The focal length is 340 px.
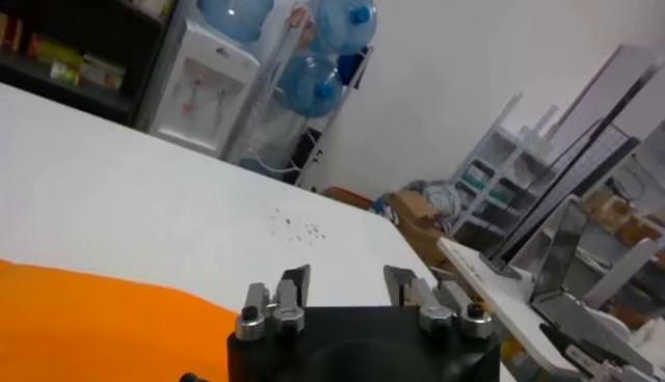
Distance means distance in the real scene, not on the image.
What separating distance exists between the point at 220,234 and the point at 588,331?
28.17 inches

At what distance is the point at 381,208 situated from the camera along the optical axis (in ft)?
7.30

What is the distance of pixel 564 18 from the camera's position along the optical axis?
232.3 centimetres

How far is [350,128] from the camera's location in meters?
2.18

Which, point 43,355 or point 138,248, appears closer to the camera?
point 43,355

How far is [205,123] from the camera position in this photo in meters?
1.47

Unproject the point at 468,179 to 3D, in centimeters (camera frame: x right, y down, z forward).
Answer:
(101.4, -11.5, 260.8)

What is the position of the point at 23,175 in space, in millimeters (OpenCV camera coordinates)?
(-336, -19, 363)

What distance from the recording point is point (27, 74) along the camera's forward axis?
1.21 metres

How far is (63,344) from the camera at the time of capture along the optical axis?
0.24 m

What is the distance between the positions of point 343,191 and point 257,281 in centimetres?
197.4

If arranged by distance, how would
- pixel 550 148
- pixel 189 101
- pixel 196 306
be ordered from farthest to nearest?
1. pixel 550 148
2. pixel 189 101
3. pixel 196 306

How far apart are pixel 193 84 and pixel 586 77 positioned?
2.95m

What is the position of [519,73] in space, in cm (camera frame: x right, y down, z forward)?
(132.0, -87.0, 243.7)

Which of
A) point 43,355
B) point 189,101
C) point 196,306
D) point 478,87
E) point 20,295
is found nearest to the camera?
point 43,355

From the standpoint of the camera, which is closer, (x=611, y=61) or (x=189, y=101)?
(x=189, y=101)

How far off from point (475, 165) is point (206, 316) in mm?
2564

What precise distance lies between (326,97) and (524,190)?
2.03 meters

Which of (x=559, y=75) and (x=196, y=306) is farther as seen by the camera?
(x=559, y=75)

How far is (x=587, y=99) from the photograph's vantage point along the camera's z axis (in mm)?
2620

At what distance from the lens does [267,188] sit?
25.84 inches

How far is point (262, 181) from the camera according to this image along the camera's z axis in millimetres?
672
